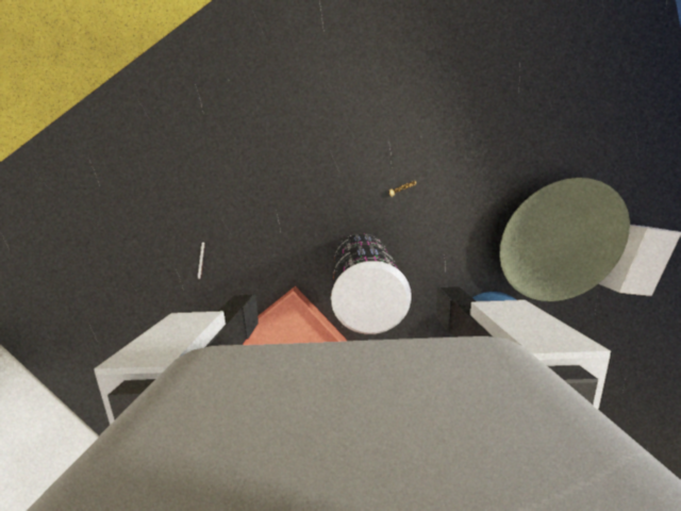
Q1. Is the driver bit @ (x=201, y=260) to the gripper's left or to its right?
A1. left

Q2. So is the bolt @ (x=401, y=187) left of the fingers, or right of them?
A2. right

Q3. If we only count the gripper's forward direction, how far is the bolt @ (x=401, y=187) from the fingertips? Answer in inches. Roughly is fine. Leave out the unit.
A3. 8

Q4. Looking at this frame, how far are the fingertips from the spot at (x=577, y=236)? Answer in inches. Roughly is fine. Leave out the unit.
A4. 14

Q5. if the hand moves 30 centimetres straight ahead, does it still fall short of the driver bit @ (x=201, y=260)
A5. no

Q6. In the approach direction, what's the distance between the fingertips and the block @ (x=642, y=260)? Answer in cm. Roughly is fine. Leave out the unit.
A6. 17

